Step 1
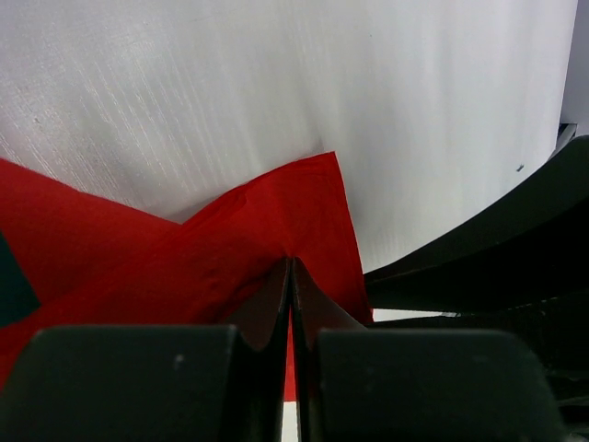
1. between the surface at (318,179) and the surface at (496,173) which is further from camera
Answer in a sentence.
As for the surface at (318,179) and the surface at (496,173), the farther away is the surface at (496,173).
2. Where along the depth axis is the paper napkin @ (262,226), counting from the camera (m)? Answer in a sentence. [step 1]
The camera sees the paper napkin @ (262,226) at a depth of 0.131 m.
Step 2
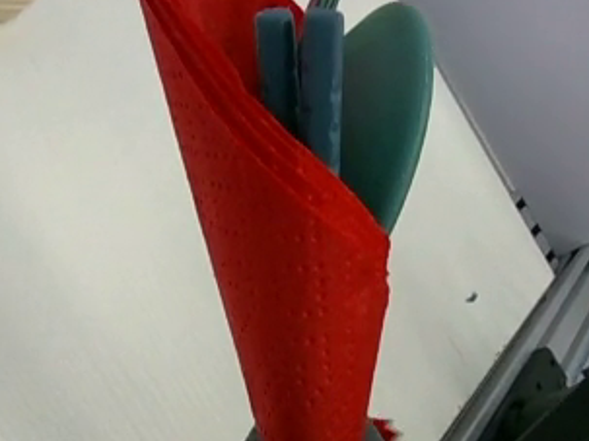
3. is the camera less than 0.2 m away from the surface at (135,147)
no
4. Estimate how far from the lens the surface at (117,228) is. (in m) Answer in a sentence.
As far as I can tell, the surface at (117,228) is 0.367 m from the camera.
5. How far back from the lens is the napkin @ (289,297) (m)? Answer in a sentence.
From the viewpoint of this photo, the napkin @ (289,297) is 0.087 m away.
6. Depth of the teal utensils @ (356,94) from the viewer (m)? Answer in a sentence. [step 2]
Seen from the camera, the teal utensils @ (356,94) lie at a depth of 0.102 m.
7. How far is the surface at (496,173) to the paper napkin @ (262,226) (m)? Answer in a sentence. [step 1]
The estimated distance from the paper napkin @ (262,226) to the surface at (496,173) is 0.285 m.
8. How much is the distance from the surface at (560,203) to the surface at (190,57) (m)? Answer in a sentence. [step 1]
The surface at (560,203) and the surface at (190,57) are 0.117 m apart.
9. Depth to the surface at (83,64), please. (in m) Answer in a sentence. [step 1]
The estimated depth of the surface at (83,64) from the camera is 0.087 m.
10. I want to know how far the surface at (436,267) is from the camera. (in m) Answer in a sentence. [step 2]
Measured from the camera, the surface at (436,267) is 0.551 m away.
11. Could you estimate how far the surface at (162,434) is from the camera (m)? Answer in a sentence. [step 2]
Measured from the camera, the surface at (162,434) is 0.331 m away.
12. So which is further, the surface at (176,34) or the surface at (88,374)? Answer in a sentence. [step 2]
Between the surface at (176,34) and the surface at (88,374), the object deeper in the scene is the surface at (88,374).
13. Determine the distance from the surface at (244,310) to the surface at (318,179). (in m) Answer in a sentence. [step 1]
Taking depth into account, the surface at (244,310) and the surface at (318,179) are 0.075 m apart.
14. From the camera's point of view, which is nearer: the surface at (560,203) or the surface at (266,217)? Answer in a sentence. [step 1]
For the surface at (560,203) versus the surface at (266,217), closer to the camera is the surface at (560,203).
